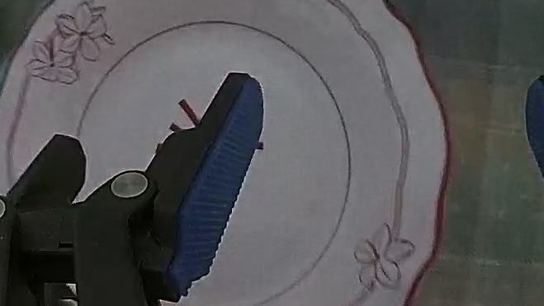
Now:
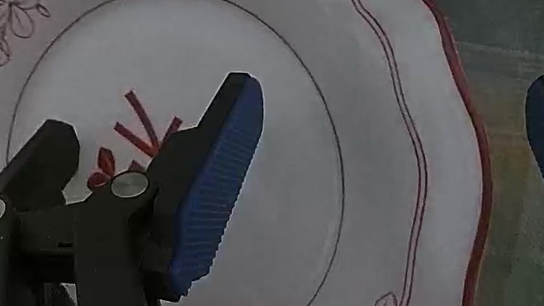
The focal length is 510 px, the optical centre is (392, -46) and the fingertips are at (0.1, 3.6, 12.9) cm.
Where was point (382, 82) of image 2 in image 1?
[376, 82]
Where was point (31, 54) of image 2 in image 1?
[97, 74]
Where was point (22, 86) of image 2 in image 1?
[88, 100]
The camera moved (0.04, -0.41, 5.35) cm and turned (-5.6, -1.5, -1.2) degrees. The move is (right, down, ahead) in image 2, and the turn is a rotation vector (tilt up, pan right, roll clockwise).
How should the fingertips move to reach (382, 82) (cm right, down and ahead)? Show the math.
Same point in image 1: (376, 82)
Lens distortion: small
Without the rotation = (376, 82) rotated by (5.6, 1.5, 1.2) degrees = (387, 30)
Shift in y = 30 - 82 = -52 px
Pixels from centre = 30 - (-46) = 76 px
Depth = (focal length * move down - pixels from centre * move ahead) / shift = (510 * (-0.41) - 76 * 5.35) / (-52) = (-209.1 - 406.6) / (-52) = -615.7 / (-52) = 11.8 cm
Right of the camera = (x - centre x) * depth / focal length = (382 - 392) * 11.8 / 510 = -0.2 cm
Down from the camera = (y - centre y) * depth / focal length = (82 - (-46)) * 11.8 / 510 = 3.0 cm
From the fingertips = (right, down, depth) - fingertips = (-0.2, 3.0, 11.8) - (0.1, 3.6, 12.9) = (-0.3, -0.6, -1.1) cm
If I closed now, would that point be between the fingertips? yes
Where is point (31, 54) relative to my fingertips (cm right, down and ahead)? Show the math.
Same point in image 1: (97, 74)
Lens distortion: too large to triangulate
Depth by eye ≈ 13.4 cm
Right of the camera ≈ -11.8 cm
Down from the camera ≈ 3.3 cm
From the fingertips = (right, down, depth) - fingertips = (-11.8, 3.3, 13.4) - (0.1, 3.6, 12.9) = (-11.9, -0.3, 0.5) cm
If I closed now, would that point be between the fingertips? no
